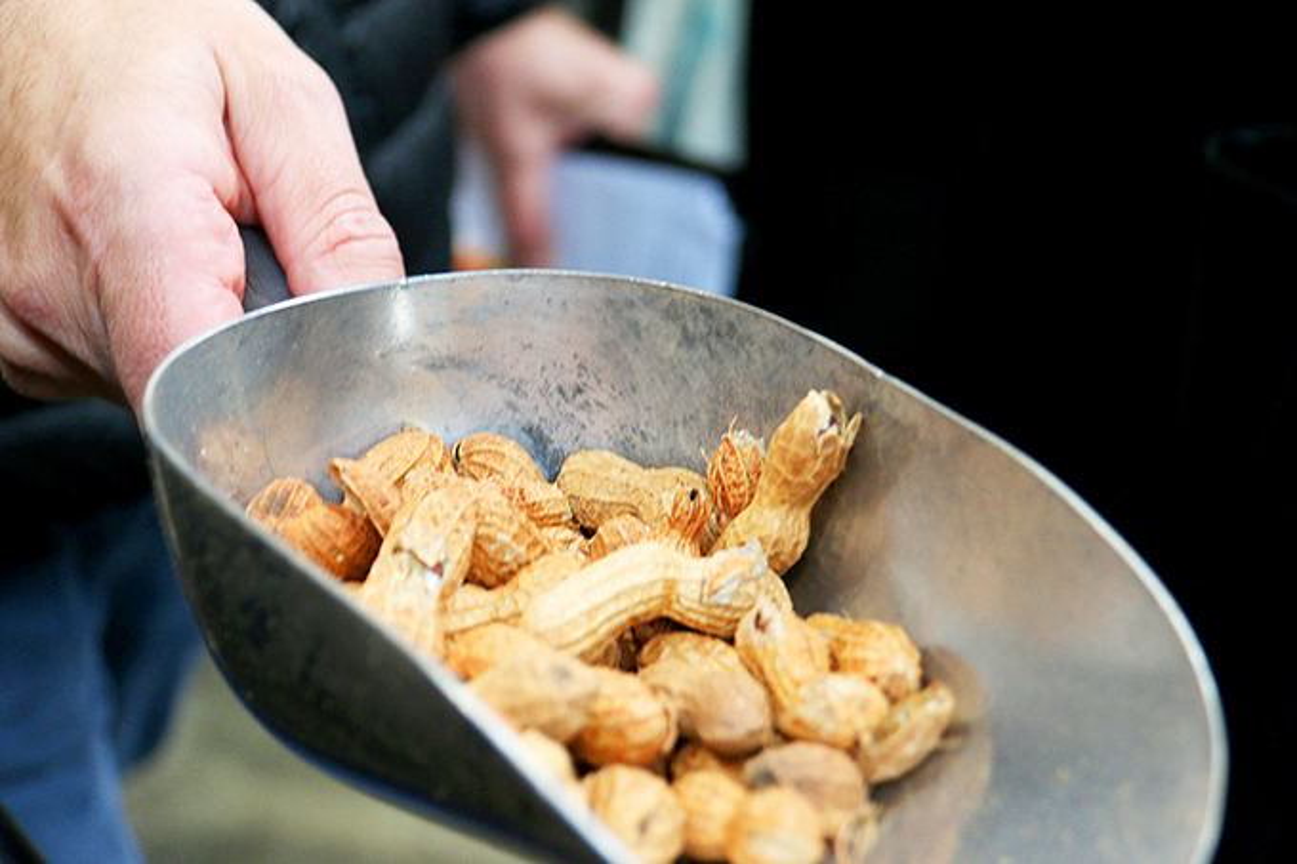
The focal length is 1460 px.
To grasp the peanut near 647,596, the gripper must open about 1.3 cm.
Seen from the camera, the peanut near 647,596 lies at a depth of 26.1 cm.
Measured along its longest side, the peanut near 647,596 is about 4.5 cm.
